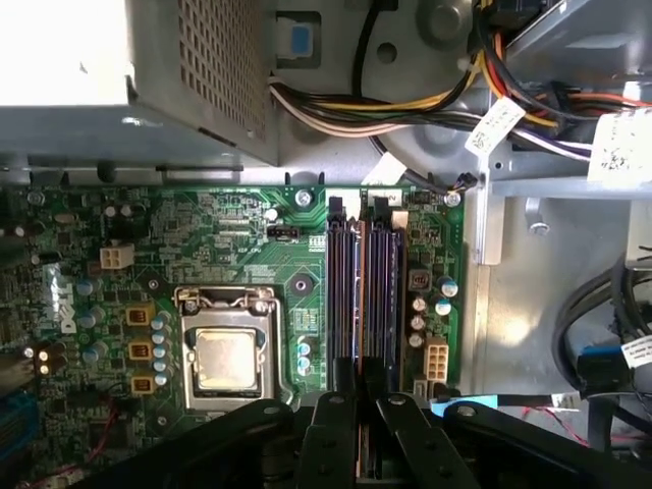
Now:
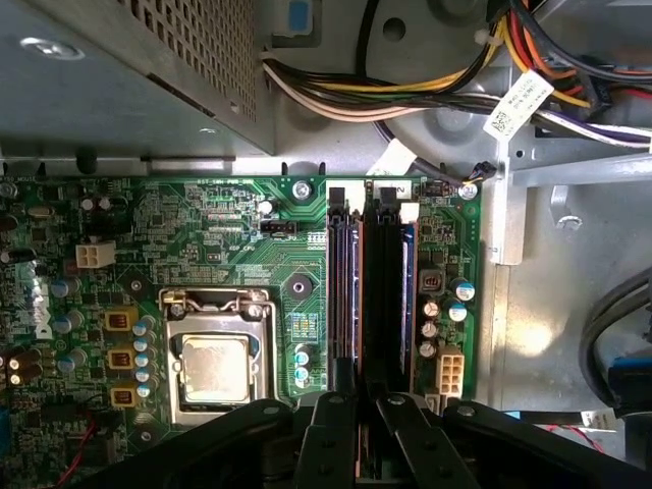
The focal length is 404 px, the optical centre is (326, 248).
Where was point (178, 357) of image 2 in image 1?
[192, 348]
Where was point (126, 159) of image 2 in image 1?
[143, 169]
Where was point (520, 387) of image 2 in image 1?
[499, 374]
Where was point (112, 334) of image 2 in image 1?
[131, 328]
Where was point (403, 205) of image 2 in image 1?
[395, 213]
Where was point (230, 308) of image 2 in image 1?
[239, 304]
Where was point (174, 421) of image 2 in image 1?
[188, 406]
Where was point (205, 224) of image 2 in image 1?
[216, 229]
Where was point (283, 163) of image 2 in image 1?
[286, 173]
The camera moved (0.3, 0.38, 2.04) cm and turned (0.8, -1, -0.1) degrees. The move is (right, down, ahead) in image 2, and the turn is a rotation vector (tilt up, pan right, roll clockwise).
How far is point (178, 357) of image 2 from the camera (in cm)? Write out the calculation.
Match in image 1: (192, 348)
Lens distortion: small
With the camera's turn undone = (192, 348) rotated by (-0.8, 1, 0.1) degrees = (199, 353)
Shift in x = 199 - 178 = 21 px
Pixels from centre = 199 - 326 = -127 px
Depth = (focal length * move right - pixels from centre * move ahead) / shift = (404 * 0.3 - (-127) * 2.04) / 21 = (121.2 - (-259.08)) / 21 = 380.28 / 21 = 18.1 cm
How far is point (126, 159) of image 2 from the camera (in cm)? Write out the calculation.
Match in image 1: (143, 169)
Lens distortion: small
With the camera's turn undone = (143, 169) rotated by (-0.8, 1, 0.1) degrees = (152, 175)
Shift in x = 152 - 126 = 26 px
Pixels from centre = 152 - 326 = -174 px
Depth = (focal length * move right - pixels from centre * move ahead) / shift = (404 * 0.3 - (-174) * 2.04) / 26 = (121.2 - (-354.96)) / 26 = 476.16 / 26 = 18.3 cm
